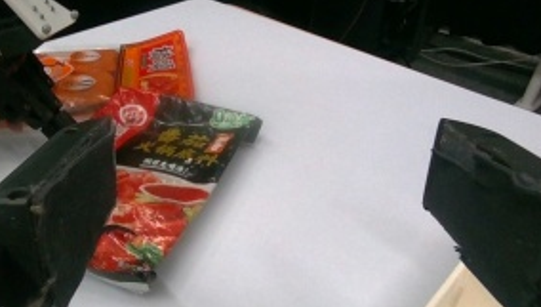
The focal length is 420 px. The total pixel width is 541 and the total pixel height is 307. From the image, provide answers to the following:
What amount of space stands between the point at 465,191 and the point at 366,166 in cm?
29.5

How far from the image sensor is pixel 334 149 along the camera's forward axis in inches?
15.69

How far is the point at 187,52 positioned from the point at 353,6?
125.1 cm

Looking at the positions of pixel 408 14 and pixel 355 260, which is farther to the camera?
pixel 408 14

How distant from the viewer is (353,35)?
5.645 ft

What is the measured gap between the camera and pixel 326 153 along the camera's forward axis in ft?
1.295

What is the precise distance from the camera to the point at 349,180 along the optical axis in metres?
0.366

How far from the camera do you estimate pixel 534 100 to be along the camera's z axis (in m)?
1.647

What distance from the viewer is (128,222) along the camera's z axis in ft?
0.883

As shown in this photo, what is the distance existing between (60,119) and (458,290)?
0.314 meters

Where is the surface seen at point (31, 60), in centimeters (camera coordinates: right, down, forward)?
(-20.1, -7.8, 32.4)

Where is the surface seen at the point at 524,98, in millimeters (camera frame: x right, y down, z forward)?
(961, -215, 1658)

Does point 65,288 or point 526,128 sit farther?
point 526,128

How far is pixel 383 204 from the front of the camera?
1.134ft

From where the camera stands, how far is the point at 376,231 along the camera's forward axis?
0.323 meters

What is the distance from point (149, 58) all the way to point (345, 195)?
1.022 feet

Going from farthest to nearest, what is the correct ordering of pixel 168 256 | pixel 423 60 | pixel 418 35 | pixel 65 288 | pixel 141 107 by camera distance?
pixel 423 60
pixel 418 35
pixel 141 107
pixel 168 256
pixel 65 288

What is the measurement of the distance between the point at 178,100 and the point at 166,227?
159 millimetres

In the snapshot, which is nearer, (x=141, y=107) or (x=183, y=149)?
(x=183, y=149)

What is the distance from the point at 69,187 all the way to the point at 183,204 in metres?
0.226

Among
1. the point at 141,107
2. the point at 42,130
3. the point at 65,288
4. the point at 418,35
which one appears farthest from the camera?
the point at 418,35

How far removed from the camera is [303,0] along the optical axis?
1684 mm

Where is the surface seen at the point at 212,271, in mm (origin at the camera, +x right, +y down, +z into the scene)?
(-40, 80, 286)
